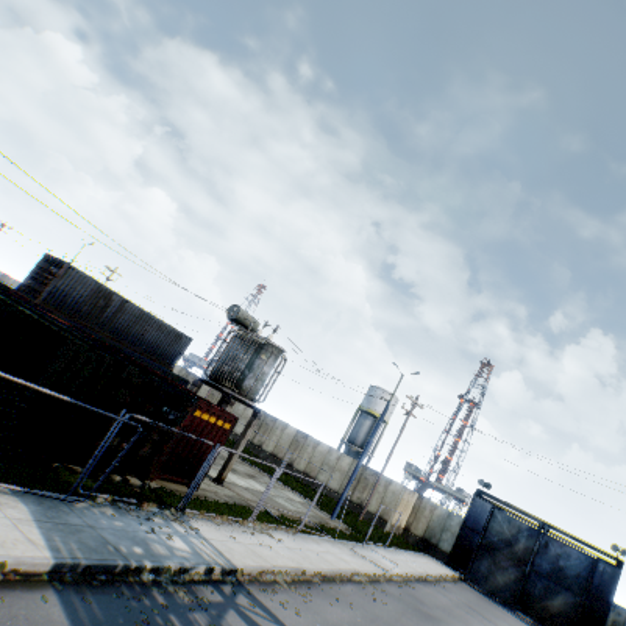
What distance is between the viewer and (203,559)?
12.8 m

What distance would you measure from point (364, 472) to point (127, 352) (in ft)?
65.4

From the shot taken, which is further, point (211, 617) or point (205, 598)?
point (205, 598)

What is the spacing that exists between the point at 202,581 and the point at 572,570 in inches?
1277

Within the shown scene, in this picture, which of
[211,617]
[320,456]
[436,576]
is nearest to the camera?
[211,617]

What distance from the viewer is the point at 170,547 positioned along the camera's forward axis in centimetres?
1258

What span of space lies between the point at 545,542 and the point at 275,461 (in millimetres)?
22528

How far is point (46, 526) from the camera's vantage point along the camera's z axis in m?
10.4

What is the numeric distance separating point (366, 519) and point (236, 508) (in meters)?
21.2

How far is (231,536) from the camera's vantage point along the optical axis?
15778 millimetres

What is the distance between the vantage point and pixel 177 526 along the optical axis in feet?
47.1

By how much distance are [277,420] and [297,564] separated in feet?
97.9

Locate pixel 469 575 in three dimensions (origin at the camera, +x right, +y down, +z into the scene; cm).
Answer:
(1191, 1972, 3667)

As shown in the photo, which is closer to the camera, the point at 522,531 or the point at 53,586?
the point at 53,586

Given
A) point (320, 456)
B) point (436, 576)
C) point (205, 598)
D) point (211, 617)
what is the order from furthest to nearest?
point (320, 456), point (436, 576), point (205, 598), point (211, 617)

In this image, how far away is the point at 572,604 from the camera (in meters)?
32.9

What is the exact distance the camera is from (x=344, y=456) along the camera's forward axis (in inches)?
1646

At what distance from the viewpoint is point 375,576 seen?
70.8ft

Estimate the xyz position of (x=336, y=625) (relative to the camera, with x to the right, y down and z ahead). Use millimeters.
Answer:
(740, 8213, 13428)

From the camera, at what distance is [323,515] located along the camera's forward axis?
30.3 metres

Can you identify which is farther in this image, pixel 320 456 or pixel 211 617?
pixel 320 456

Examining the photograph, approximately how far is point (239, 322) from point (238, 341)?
169cm

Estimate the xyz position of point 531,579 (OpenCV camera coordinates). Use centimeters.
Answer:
(1591, 1933, 3462)
